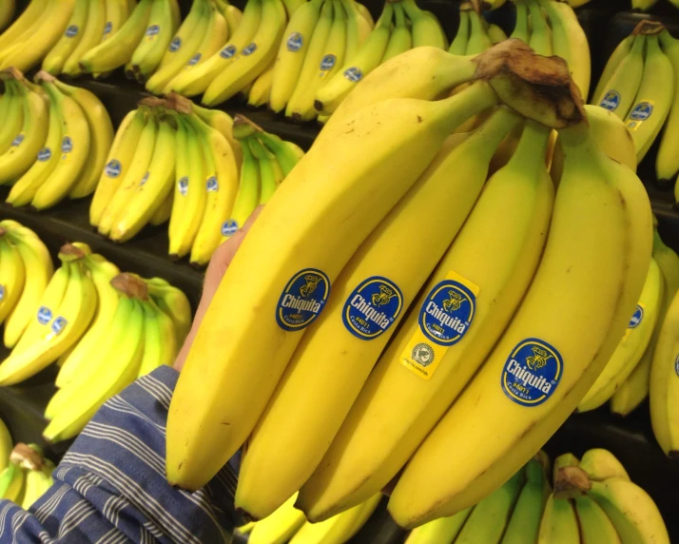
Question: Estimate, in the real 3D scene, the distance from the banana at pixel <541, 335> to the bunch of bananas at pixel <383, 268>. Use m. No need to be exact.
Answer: about 0.07 m

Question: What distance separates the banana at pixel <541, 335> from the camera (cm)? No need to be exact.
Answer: about 30 cm

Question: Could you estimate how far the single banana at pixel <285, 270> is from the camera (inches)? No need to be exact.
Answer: about 12 in

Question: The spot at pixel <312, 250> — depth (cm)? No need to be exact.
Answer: about 30 cm

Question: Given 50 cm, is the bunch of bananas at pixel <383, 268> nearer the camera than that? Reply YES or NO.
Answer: YES

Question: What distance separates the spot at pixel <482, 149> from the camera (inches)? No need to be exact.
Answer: about 12 in

